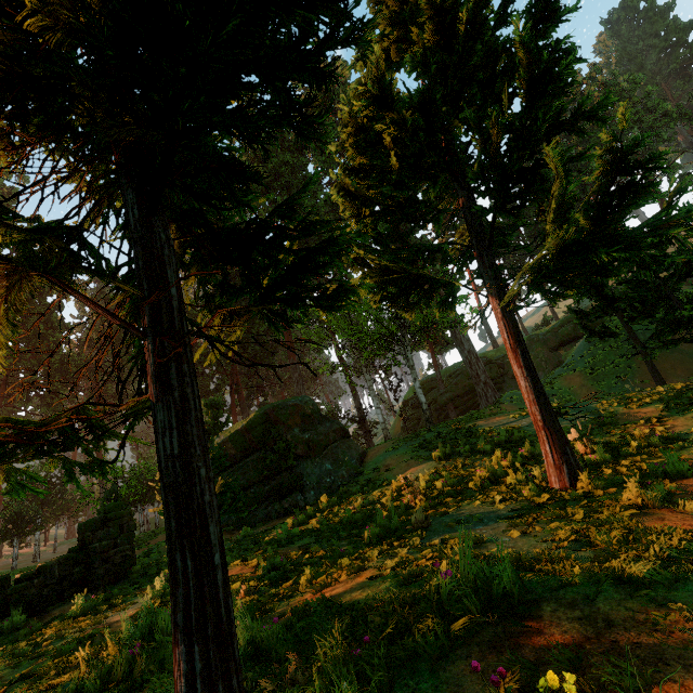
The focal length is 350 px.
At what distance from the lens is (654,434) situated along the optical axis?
9.47 metres

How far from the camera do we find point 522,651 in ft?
6.87

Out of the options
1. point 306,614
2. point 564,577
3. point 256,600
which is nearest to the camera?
point 564,577

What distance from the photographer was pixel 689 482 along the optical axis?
19.0 feet

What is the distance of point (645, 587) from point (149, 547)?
20.3 m

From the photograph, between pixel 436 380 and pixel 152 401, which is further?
pixel 436 380

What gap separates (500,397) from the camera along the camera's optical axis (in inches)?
1094

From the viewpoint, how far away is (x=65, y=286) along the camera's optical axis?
1.21 m

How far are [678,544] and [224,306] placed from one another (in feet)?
15.2

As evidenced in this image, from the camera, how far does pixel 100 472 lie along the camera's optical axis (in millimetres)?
1941

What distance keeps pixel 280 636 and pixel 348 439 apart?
595 inches

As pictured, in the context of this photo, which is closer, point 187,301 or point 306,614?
point 187,301

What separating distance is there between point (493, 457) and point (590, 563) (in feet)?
26.1

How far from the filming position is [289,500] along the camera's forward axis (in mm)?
13875

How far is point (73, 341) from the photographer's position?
138 feet

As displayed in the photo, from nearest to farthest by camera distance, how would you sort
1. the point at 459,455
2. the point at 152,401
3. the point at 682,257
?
1. the point at 152,401
2. the point at 682,257
3. the point at 459,455

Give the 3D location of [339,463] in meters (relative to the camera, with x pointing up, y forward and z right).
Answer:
(-5.34, 15.74, -0.32)

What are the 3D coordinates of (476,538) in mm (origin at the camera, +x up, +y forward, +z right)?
(-2524, 4551, 1714)

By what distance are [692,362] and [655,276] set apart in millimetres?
8232

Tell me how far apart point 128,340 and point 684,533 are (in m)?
5.04

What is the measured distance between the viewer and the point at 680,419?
9.88m

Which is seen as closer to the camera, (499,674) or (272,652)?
(499,674)

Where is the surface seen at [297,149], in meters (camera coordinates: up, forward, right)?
(21.02, 37.06, -5.27)
